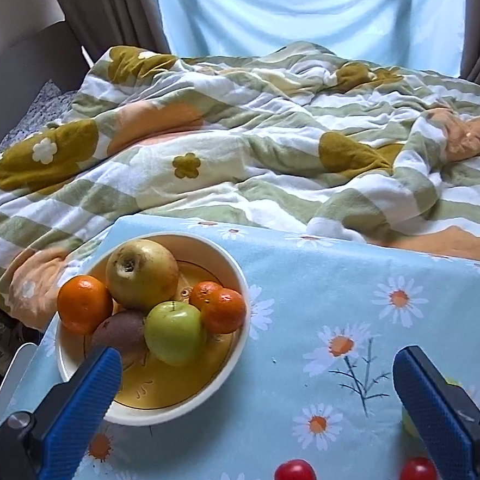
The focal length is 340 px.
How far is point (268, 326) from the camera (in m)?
0.305
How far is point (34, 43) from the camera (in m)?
0.978
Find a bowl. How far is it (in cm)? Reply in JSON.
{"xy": [158, 392], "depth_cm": 27.1}
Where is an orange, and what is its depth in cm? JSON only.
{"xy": [85, 306], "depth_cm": 28.0}
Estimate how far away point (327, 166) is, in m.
0.677
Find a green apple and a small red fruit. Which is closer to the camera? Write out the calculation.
Green apple: at (176, 335), depth ≈ 25.5 cm
Small red fruit: at (294, 478), depth ≈ 20.0 cm
Compare the depths: 20.0 < 25.5
Answer: small red fruit
